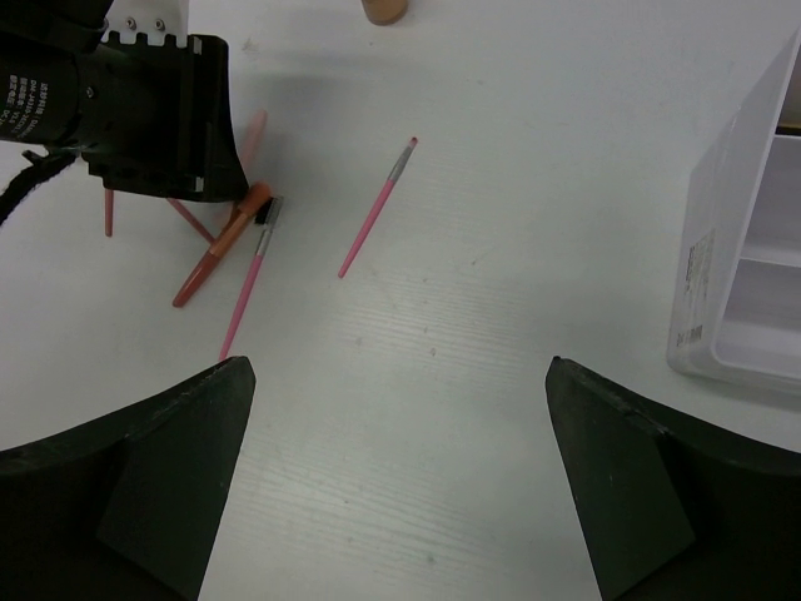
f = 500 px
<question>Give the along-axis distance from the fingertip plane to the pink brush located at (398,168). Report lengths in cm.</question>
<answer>The pink brush located at (398,168) is 23.0 cm ahead.</answer>
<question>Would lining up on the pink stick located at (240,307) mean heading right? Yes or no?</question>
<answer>no</answer>
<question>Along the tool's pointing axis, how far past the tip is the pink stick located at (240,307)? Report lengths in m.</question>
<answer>Close to 0.154 m.</answer>
